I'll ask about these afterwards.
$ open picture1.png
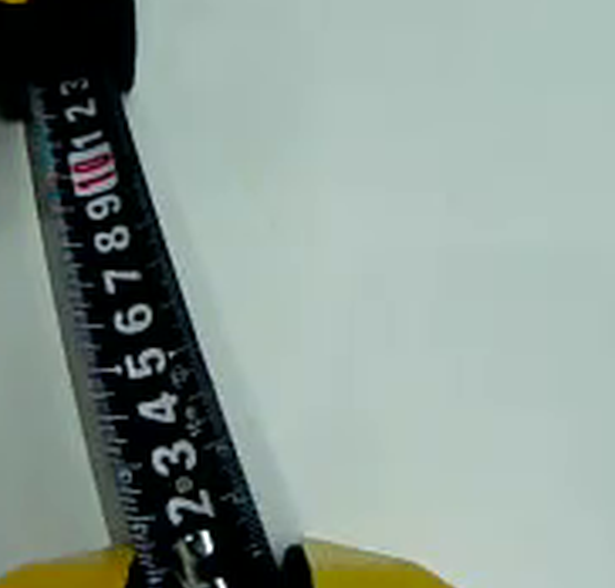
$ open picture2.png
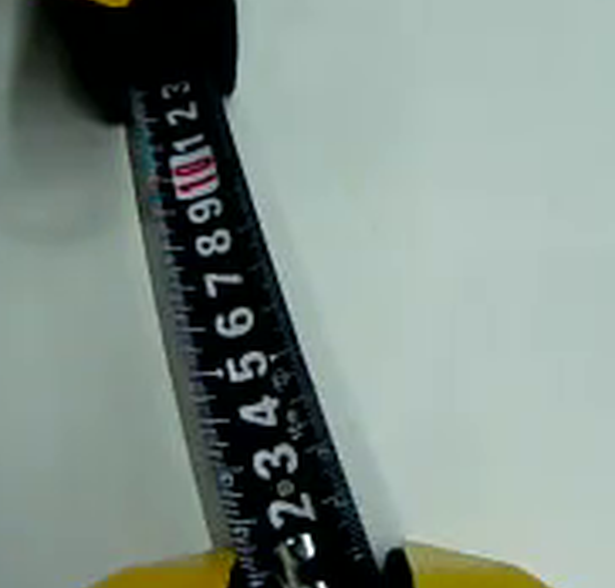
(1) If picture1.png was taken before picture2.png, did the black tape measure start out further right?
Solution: No.
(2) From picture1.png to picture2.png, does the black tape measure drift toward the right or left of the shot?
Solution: Right.
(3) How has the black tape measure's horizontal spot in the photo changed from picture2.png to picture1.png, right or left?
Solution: Left.
